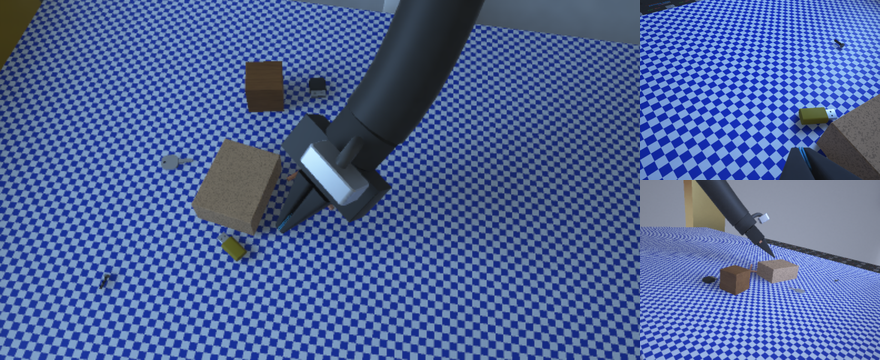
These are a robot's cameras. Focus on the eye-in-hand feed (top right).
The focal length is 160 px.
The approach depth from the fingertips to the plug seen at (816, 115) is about 0.06 m.
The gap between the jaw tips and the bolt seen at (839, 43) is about 0.22 m.
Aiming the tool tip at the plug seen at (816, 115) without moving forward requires 0.03 m to the right and 0.01 m up.
